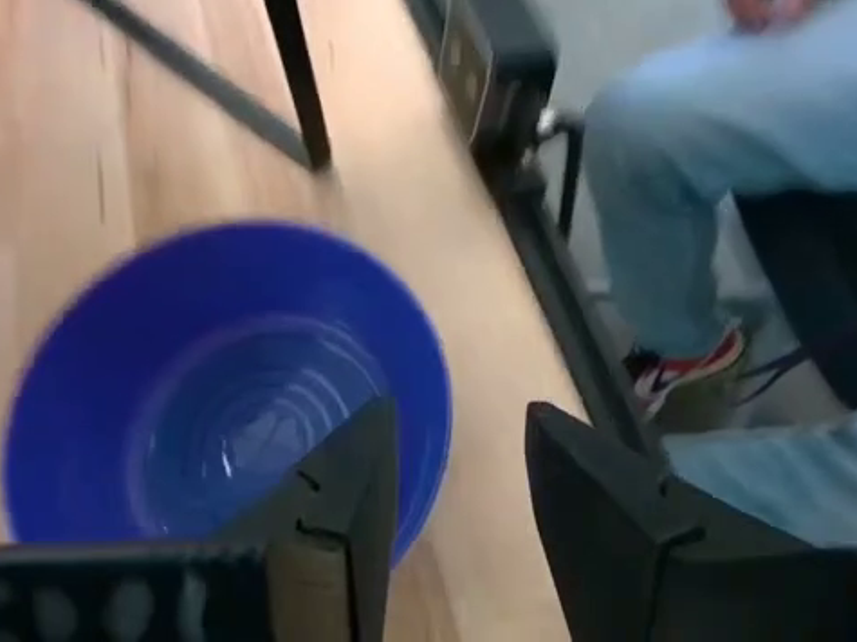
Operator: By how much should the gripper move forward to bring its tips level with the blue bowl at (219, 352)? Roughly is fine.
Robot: 3 in.
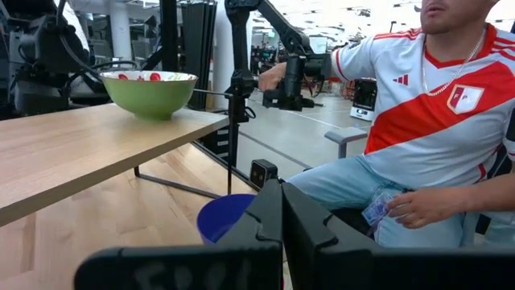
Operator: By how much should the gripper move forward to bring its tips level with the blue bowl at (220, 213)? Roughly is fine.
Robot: 8 in.
